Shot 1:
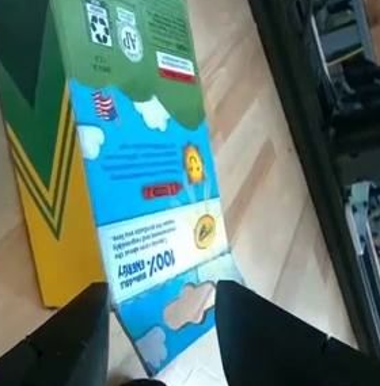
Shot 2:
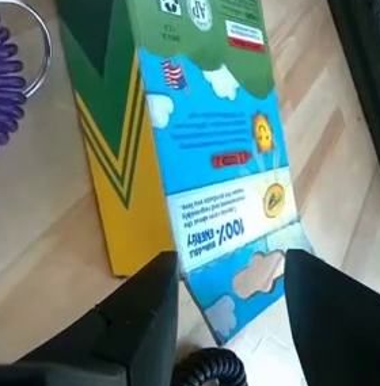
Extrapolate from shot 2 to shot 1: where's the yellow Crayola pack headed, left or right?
left
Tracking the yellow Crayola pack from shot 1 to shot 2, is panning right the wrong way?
no
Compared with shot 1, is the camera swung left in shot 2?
yes
